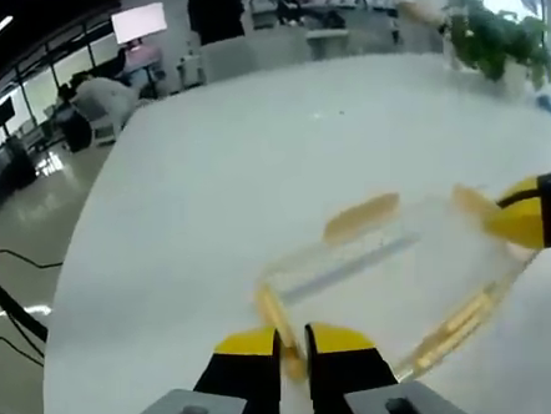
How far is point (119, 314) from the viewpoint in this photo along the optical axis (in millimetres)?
218

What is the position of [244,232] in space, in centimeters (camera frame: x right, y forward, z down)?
(-3.2, 27.8, 2.7)

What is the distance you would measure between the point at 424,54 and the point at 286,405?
149.1cm

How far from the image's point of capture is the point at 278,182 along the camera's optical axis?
13.22 inches

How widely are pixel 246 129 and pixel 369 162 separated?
25.7 centimetres

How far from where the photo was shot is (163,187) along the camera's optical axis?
1.258ft

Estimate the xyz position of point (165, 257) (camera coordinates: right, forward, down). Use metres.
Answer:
(-0.121, 0.269, 0.055)

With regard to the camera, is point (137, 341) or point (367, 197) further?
point (367, 197)

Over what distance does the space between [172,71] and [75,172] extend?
82.84 inches

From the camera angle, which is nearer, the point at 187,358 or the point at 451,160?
the point at 187,358

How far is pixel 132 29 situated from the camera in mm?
1813

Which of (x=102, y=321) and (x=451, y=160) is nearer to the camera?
(x=102, y=321)

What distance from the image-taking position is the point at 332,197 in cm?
29.5

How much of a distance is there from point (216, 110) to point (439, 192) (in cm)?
55.1

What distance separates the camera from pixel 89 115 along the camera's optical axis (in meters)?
1.554

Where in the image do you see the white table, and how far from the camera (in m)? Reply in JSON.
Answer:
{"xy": [258, 151], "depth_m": 0.413}

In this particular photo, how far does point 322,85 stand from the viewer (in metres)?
0.668

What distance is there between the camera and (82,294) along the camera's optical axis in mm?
242
